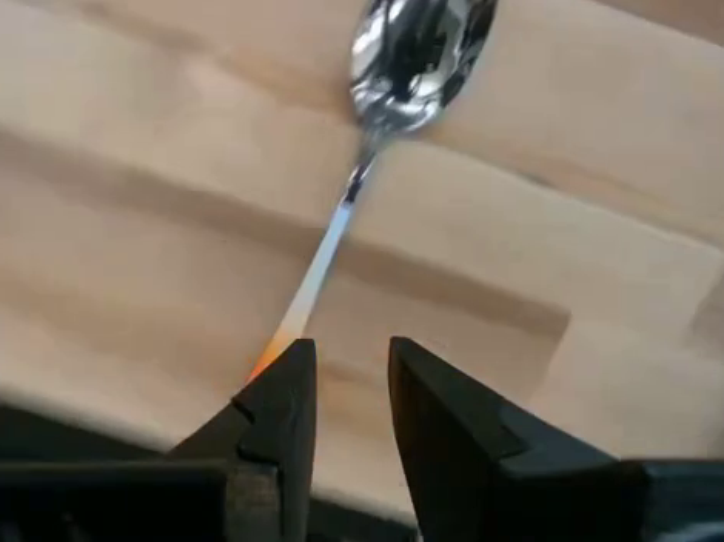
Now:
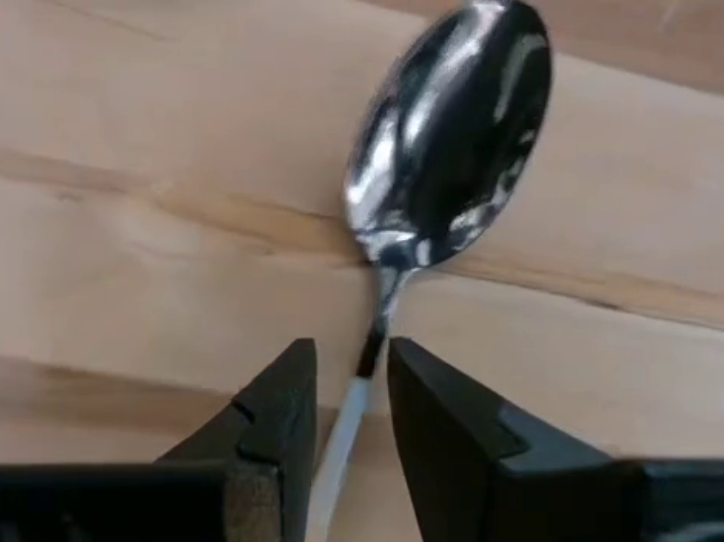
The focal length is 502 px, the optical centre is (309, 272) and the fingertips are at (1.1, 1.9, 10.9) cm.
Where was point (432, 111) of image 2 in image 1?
out of view
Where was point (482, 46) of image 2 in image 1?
out of view
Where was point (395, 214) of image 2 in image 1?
[380, 79]
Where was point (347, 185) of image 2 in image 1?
[352, 50]
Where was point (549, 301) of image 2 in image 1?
[499, 174]
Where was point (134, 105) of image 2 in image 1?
out of view
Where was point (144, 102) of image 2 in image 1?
out of view
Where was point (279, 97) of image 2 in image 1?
out of view
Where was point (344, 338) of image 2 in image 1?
[335, 178]
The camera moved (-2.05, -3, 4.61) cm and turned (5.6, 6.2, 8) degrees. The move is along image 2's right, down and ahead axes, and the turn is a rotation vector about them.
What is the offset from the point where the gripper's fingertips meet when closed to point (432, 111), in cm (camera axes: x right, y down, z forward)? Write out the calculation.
Match in image 1: out of view, so can't triangulate
Estimated depth ≈ 9.6 cm
Right of the camera = (x - centre x) × depth / focal length = (432 - 309) × 9.6 / 502 = 2.4 cm
Down from the camera = (y - centre y) × depth / focal length = (111 - 272) × 9.6 / 502 = -3.1 cm
From the fingertips = (right, down, depth) - fingertips = (2.4, -3.1, 9.6) - (1.1, 1.9, 10.9) = (1.3, -5.0, -1.3) cm
Would the fingertips close on that exact spot? no
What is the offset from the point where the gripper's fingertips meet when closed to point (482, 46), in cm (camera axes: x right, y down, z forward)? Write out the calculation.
Match in image 1: out of view, so can't triangulate
Estimated depth ≈ 9.2 cm
Right of the camera = (x - centre x) × depth / focal length = (482 - 309) × 9.2 / 502 = 3.2 cm
Down from the camera = (y - centre y) × depth / focal length = (46 - 272) × 9.2 / 502 = -4.1 cm
From the fingertips = (right, down, depth) - fingertips = (3.2, -4.1, 9.2) - (1.1, 1.9, 10.9) = (2.1, -6.0, -1.7) cm
Would the fingertips close on that exact spot? no
